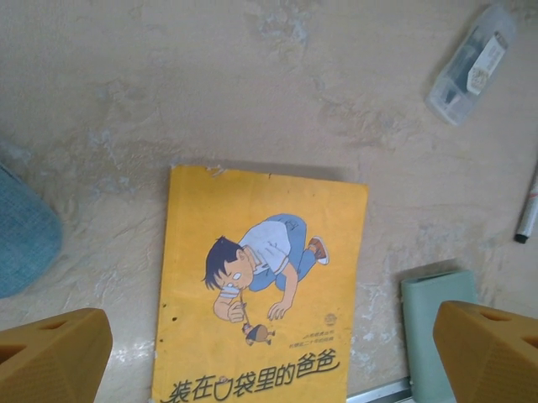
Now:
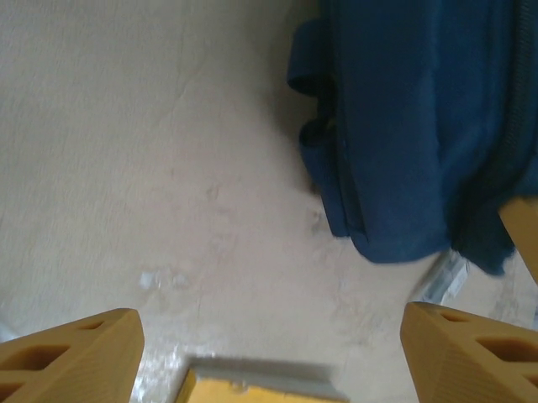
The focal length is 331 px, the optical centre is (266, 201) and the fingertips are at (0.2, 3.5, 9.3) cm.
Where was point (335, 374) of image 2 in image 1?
[350, 176]
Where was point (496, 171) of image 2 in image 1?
out of view
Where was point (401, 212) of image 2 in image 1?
out of view
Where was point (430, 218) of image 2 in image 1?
out of view
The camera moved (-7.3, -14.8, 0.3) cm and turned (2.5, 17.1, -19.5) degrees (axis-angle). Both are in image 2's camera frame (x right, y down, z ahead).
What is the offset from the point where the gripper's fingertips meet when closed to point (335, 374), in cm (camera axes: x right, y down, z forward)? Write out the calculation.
In image 1: (350, 176)
Lens distortion: small
Without the rotation = (350, 176) rotated by (-2.5, -17.1, 19.5) degrees = (252, 203)
Disparity in y = 203 − 374 = -171 px
Pixels from centre = 203 − 201 = 2 px
Depth = (focal length × move down − pixels from centre × move ahead) / disparity = (331 × (-14.8) − 2 × 0.3) / (-171) = (-4898.8 − 0.6) / (-171) = -4899.4 / (-171) = 28.7 cm
Right of the camera ≈ 6.1 cm
Down from the camera ≈ 15.1 cm
Offset = (right, down, depth) − fingertips = (6.1, 15.1, 28.7) − (0.2, 3.5, 9.3) = (5.9, 11.6, 19.4) cm
Would closing now pinch that exact spot? no
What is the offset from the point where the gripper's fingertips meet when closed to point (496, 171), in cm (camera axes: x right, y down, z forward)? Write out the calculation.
In image 1: out of view, so can't triangulate
Depth by eye ≈ 13.0 cm
Right of the camera ≈ 9.2 cm
Down from the camera ≈ -1.2 cm
Offset = (right, down, depth) − fingertips = (9.2, -1.2, 13.0) − (0.2, 3.5, 9.3) = (9.0, -4.7, 3.7) cm
Would closing now pinch that exact spot? no
